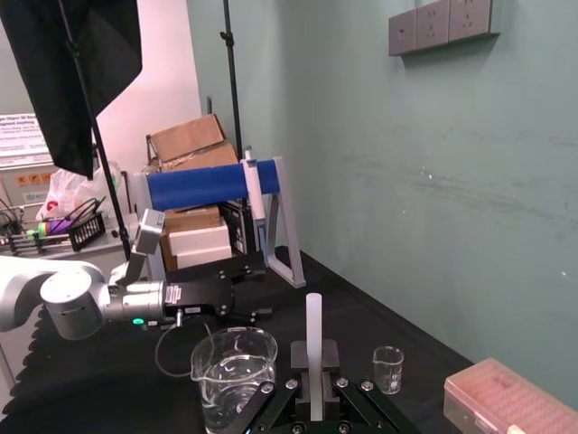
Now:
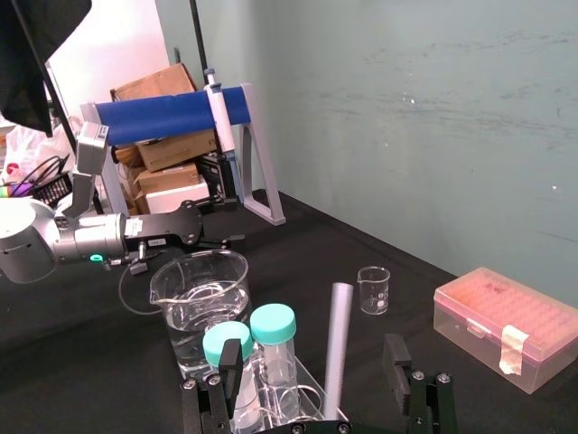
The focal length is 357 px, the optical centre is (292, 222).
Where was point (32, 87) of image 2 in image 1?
[81, 137]
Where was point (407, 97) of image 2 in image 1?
[425, 172]
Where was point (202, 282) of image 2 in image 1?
[234, 354]
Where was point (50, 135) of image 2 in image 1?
[90, 178]
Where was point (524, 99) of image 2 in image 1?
[534, 189]
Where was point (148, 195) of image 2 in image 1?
[171, 235]
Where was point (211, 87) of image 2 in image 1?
[247, 162]
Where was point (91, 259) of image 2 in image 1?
[134, 322]
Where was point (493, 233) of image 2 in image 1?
[505, 309]
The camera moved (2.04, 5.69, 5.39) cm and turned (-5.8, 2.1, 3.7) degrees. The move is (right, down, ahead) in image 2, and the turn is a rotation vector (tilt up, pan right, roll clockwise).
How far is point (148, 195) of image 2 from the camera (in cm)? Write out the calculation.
Same point in image 1: (171, 235)
Lens distortion: small
With the camera's turn undone = (171, 235) rotated by (5.8, -2.1, -3.7) degrees = (156, 207)
Disparity in y = 207 - 195 = 12 px
Pixels from centre = 207 - 222 = -15 px
Depth = (focal length · move down - pixels from centre · move ahead) / disparity = (357 · 5.69 - (-15) · 5.39) / 12 = (2031.33 - (-80.85)) / 12 = 2112.18 / 12 = 176.0 cm
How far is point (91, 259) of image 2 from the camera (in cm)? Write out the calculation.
Same point in image 1: (134, 322)
Lens distortion: small
With the camera's turn undone = (134, 322) rotated by (5.8, -2.1, -3.7) degrees = (128, 296)
Disparity in x = 128 - 91 = 37 px
Pixels from centre = 128 - 292 = -164 px
Depth = (focal length · move right - pixels from centre · move ahead) / disparity = (357 · 2.04 - (-164) · 5.39) / 37 = (728.28 - (-883.96)) / 37 = 1612.24 / 37 = 43.6 cm
